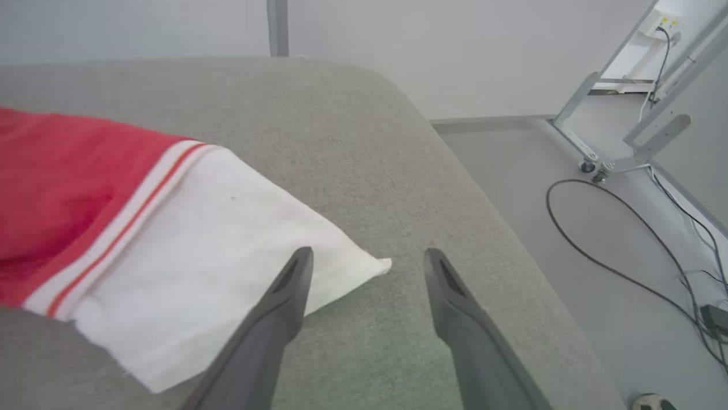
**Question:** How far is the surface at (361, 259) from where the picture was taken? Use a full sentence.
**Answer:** Seen from the camera, the surface at (361, 259) lies at a depth of 16.0 cm.

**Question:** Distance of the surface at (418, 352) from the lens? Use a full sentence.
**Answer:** Measured from the camera, the surface at (418, 352) is 14.7 cm away.

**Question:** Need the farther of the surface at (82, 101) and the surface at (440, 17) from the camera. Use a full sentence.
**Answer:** Between the surface at (440, 17) and the surface at (82, 101), the one that lies farther from the camera is the surface at (440, 17).

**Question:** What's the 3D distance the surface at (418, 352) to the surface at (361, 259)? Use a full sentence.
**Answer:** As the crow flies, the surface at (418, 352) to the surface at (361, 259) is 5.9 cm.

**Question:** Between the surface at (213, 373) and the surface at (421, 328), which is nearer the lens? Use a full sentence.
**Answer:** In this photo, of the surface at (421, 328) and the surface at (213, 373), the one closer to the camera is the surface at (213, 373).

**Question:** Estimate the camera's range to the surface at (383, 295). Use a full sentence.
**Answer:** In this image, the depth of the surface at (383, 295) is roughly 16.6 cm.

